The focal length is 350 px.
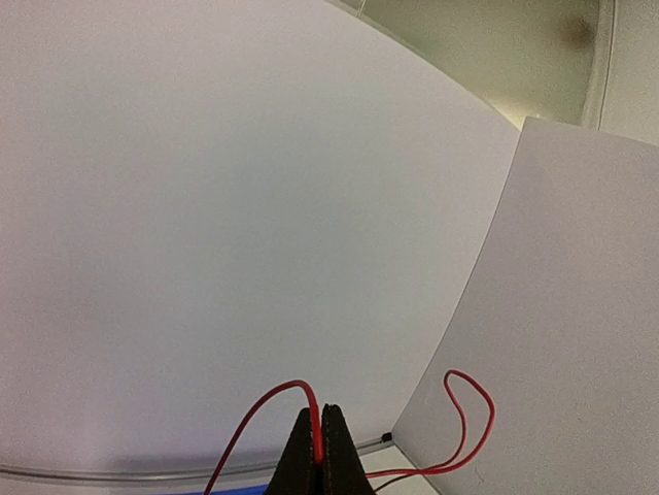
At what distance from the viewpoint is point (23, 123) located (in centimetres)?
30.8

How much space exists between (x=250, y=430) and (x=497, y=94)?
1.072 m

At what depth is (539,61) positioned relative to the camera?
33.32 inches

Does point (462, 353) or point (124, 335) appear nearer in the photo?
point (124, 335)

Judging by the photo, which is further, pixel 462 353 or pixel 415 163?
pixel 462 353

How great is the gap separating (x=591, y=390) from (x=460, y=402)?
34.3cm

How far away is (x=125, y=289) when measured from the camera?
448 millimetres

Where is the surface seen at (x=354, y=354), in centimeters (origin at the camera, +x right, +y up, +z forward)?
(7.5, -24.2, 72.8)

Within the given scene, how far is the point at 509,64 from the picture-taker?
0.837 metres

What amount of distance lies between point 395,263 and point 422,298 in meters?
0.148

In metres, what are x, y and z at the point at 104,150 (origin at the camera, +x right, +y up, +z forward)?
(-0.272, 0.115, 0.377)

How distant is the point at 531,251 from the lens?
2.317 feet

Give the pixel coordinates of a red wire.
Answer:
[290, 384]

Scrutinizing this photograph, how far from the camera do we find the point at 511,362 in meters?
0.697

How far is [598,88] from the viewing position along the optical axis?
32.37 inches

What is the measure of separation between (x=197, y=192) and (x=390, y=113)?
0.342 m

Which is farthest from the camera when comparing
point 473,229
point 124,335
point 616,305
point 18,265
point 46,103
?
point 473,229

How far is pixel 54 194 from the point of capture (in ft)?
1.177
